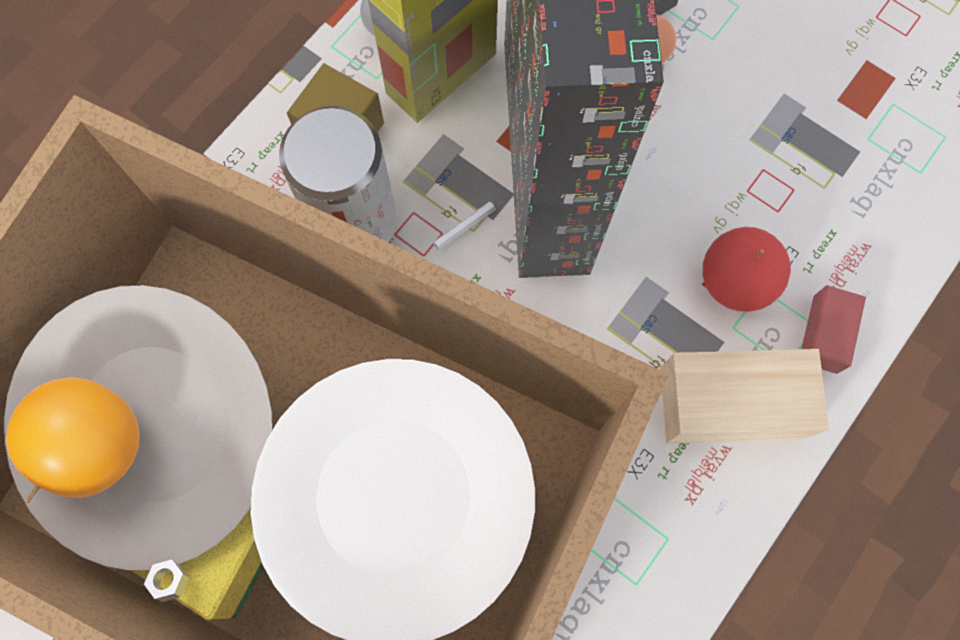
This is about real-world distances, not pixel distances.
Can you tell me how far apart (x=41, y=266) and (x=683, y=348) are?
43.7cm

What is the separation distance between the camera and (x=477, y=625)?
616 mm

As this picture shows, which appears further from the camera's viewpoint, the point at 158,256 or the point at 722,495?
the point at 158,256

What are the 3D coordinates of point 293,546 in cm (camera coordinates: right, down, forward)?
(-10.1, 12.3, 49.4)

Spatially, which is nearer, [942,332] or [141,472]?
[141,472]

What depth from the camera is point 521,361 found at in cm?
56.8

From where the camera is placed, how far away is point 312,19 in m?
1.549

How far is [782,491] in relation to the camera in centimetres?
64.4

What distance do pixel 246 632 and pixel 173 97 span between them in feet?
3.679

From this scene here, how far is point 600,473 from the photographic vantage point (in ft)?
1.569

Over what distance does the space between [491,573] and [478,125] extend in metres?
0.363

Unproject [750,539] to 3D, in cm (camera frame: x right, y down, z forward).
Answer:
(18.8, 15.3, 63.5)

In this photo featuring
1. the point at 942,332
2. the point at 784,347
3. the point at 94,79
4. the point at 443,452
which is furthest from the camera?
the point at 94,79

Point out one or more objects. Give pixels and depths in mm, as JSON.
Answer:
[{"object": "box", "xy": [575, 121], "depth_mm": 449}, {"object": "can", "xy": [340, 168], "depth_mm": 576}]

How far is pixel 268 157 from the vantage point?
711 millimetres

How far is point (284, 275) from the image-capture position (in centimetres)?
66.7

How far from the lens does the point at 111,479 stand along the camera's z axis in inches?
20.16

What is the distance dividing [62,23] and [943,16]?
1373 mm
